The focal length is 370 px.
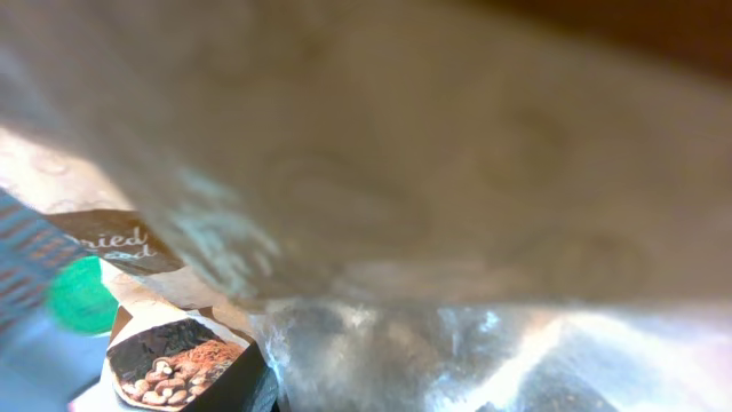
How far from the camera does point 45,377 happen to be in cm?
35.0

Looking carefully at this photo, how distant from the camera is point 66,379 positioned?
0.35 meters

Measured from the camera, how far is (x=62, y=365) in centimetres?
35.7

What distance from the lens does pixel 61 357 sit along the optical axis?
0.36 meters

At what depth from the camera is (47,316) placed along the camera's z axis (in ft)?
1.17
